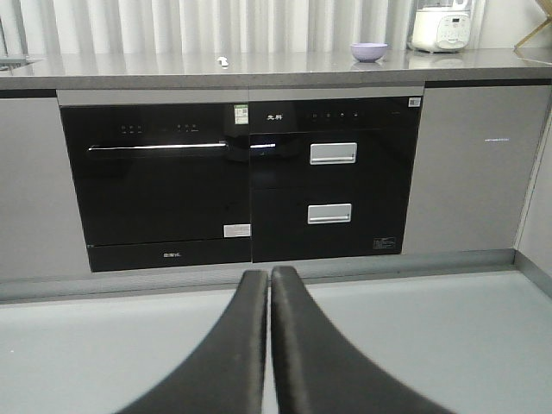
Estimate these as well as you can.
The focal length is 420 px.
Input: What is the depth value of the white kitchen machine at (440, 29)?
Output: 5.8 feet
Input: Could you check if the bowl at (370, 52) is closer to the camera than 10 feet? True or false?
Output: true
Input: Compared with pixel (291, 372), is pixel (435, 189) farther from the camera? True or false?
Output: true
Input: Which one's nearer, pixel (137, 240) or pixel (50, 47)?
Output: pixel (137, 240)
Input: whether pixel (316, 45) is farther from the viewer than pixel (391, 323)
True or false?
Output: true
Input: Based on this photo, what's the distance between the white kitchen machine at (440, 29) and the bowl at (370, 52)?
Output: 1.5 feet
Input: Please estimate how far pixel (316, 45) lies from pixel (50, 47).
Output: 3.8 feet
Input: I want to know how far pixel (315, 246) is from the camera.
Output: 5.4 feet
